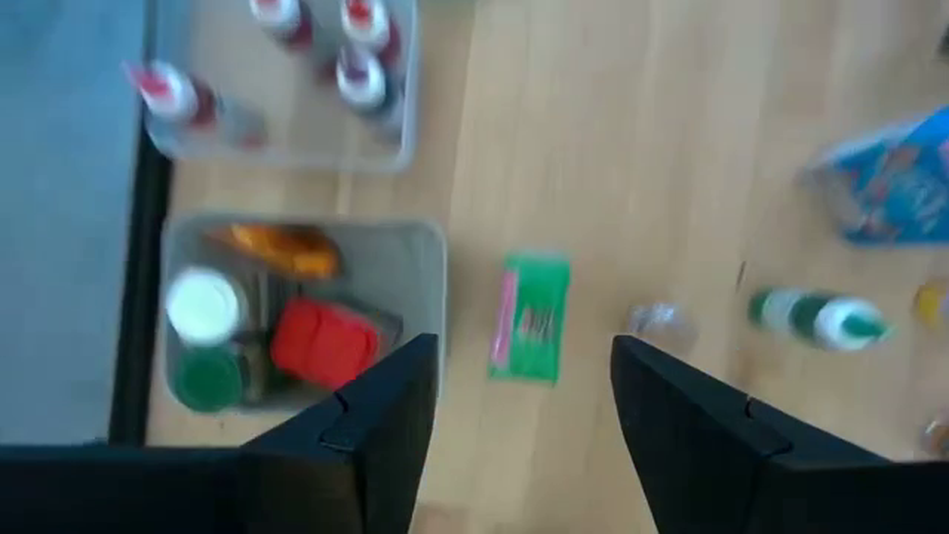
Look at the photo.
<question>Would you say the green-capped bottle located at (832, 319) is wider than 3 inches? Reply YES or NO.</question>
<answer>NO</answer>
